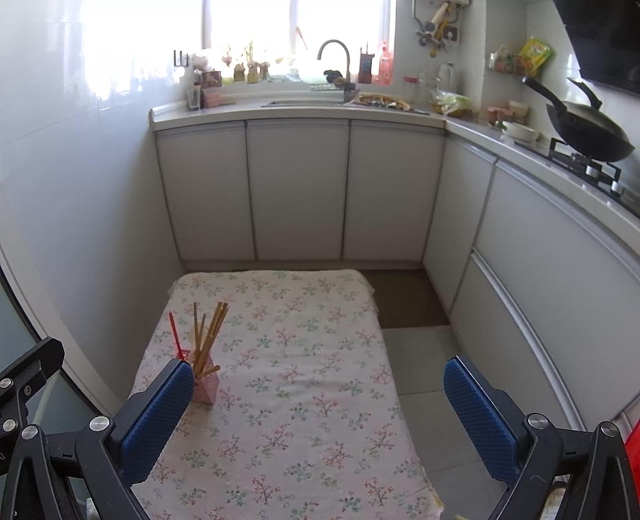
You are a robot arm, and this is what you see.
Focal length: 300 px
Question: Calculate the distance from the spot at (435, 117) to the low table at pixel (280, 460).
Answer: Close to 47.7 inches.

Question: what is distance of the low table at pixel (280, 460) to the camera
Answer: About 17.9 inches from the camera.

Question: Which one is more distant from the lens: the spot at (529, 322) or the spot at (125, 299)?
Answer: That's the spot at (125, 299).

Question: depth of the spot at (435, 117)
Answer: Close to 39.6 inches.

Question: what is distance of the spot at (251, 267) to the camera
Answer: Estimated at 53.8 inches.

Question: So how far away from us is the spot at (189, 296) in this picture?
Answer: Roughly 31.6 inches.

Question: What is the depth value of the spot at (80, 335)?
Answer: Approximately 23.9 inches.

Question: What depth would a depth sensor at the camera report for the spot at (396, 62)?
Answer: Depth: 50.4 inches.

